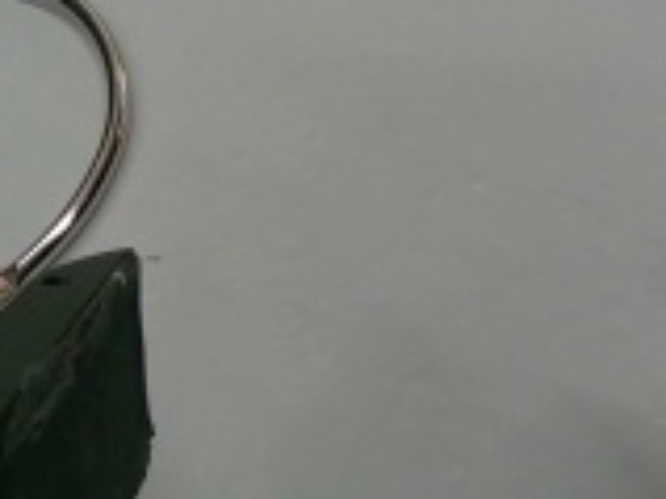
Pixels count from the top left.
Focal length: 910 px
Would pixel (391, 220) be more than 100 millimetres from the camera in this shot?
Yep

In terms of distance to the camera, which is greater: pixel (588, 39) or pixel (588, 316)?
pixel (588, 39)

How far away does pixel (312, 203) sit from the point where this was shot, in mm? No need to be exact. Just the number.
147

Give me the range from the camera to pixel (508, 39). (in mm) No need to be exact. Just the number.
161

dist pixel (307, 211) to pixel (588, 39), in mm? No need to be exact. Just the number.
60

